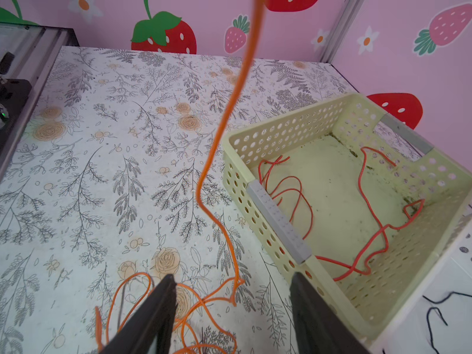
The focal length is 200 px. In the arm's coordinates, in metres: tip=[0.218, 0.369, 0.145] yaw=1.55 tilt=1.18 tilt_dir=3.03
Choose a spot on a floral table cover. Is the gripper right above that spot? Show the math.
Floral table cover: at (93, 215)
Spot straight below the gripper: (202, 320)
Offset right in the image ≈ -0.135 m
Offset up in the image ≈ 0.093 m
Image right, in the arm's axes = (cos(yaw), sin(yaw)) = (cos(1.55), sin(1.55)) = (0.021, 1.000)
Image up, in the arm's axes = (-sin(yaw), cos(yaw)) = (-1.000, 0.021)
Move = offset right × image right + offset up × image up = -0.135 × (0.021, 1.000) + 0.093 × (-1.000, 0.021) = (-0.096, -0.133) m
New position = tip + move = (0.218, 0.369) + (-0.096, -0.133) = (0.122, 0.236) m
Length of the move = √((-0.096)² + (-0.133)²) = 0.164 m
Lined up (within 0.02 m)? 0.164 ≥ 0.02, so no
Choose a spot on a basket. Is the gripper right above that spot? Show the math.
Basket: at (322, 133)
Spot straight below the gripper: (202, 320)
Offset right in the image ≈ 0.204 m
Offset up in the image ≈ 0.280 m
Image right, in the arm's axes = (cos(yaw), sin(yaw)) = (cos(1.55), sin(1.55)) = (0.021, 1.000)
Image up, in the arm's axes = (-sin(yaw), cos(yaw)) = (-1.000, 0.021)
Move = offset right × image right + offset up × image up = 0.204 × (0.021, 1.000) + 0.280 × (-1.000, 0.021) = (-0.276, 0.210) m
New position = tip + move = (0.218, 0.369) + (-0.276, 0.210) = (-0.058, 0.579) m
Length of the move = √((-0.276)² + 0.210²) = 0.347 m
Lined up (within 0.02 m)? 0.347 ≥ 0.02, so no
